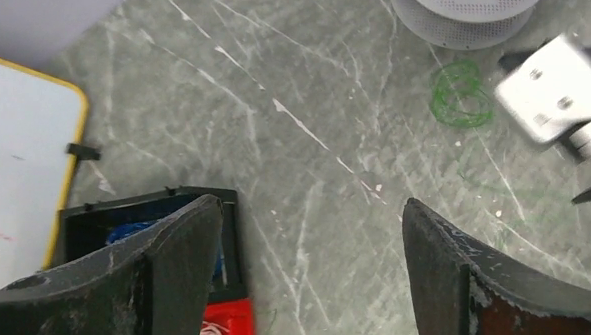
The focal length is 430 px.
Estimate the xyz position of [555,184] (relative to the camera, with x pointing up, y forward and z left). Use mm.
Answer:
(-20, 488, -308)

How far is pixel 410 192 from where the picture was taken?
1.667 ft

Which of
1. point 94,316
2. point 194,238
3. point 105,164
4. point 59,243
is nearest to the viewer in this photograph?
point 94,316

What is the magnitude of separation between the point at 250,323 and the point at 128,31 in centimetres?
42.8

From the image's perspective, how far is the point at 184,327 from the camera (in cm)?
11.7

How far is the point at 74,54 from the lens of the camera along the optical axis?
61.6 centimetres

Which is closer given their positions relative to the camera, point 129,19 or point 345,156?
point 345,156

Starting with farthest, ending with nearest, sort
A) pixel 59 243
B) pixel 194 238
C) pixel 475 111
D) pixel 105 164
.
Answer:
pixel 105 164, pixel 475 111, pixel 59 243, pixel 194 238

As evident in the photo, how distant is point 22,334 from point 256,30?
574mm

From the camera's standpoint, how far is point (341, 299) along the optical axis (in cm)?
48.7

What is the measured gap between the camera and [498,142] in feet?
1.674

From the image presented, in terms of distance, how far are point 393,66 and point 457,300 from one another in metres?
0.503

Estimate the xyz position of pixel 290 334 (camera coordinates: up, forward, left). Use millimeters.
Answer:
(-185, 485, 5)

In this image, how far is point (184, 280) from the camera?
117 millimetres

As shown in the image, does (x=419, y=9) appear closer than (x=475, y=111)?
No

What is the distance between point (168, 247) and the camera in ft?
0.344

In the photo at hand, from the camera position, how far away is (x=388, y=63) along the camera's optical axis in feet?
1.820

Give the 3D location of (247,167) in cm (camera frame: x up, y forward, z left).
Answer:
(0.0, 54.2, 5.8)

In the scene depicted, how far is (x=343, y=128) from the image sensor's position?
0.539m

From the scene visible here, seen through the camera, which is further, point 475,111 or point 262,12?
point 262,12

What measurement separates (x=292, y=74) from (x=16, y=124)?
0.324 meters

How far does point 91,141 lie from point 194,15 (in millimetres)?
219

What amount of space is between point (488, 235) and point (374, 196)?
13.8 cm
